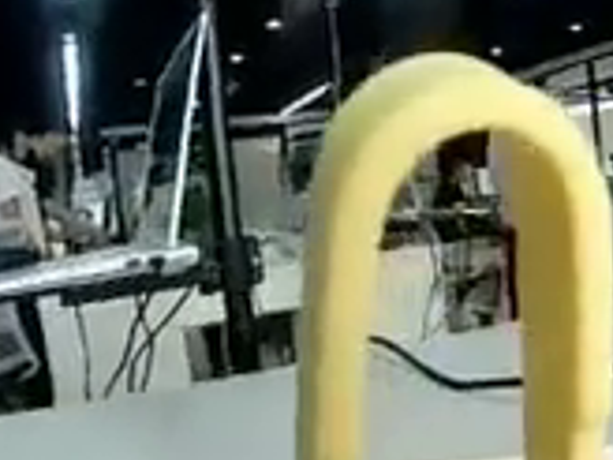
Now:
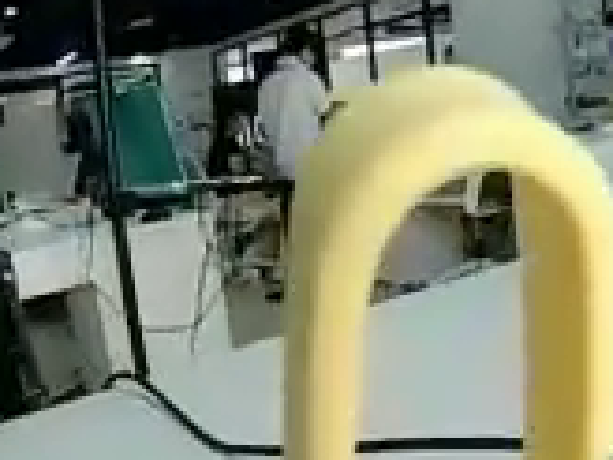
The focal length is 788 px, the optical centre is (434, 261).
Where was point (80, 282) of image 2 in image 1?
[307, 305]
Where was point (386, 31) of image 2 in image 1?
[610, 90]
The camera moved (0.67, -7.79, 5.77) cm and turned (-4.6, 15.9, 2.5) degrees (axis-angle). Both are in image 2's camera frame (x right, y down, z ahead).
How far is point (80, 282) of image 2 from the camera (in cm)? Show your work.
In image 1: (307, 305)
Lens distortion: too large to triangulate
Depth ≈ 198.6 cm
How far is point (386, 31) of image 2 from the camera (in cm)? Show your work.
In image 1: (610, 90)
Lens distortion: too large to triangulate
Depth ≈ 562.8 cm
